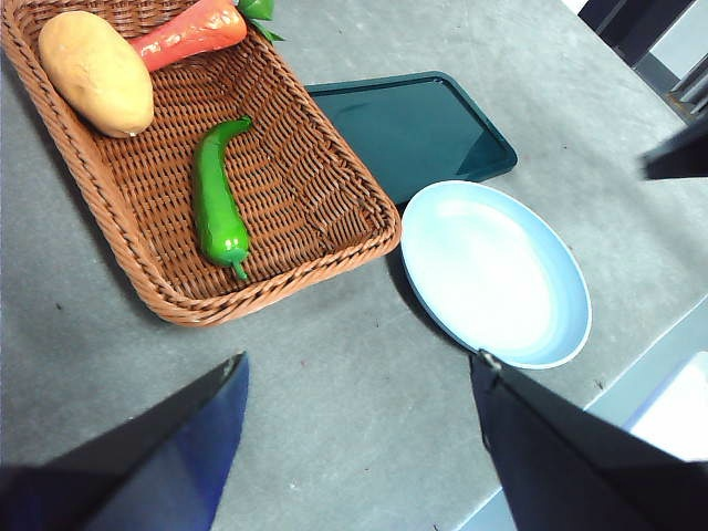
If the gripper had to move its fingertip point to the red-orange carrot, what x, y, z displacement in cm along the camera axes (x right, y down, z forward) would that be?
-13.8, -21.6, 27.1
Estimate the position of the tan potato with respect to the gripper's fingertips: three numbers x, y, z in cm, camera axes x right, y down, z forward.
-17.7, -15.6, 20.2
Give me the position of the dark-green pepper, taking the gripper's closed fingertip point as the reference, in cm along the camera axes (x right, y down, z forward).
-9.9, -7.1, 21.5
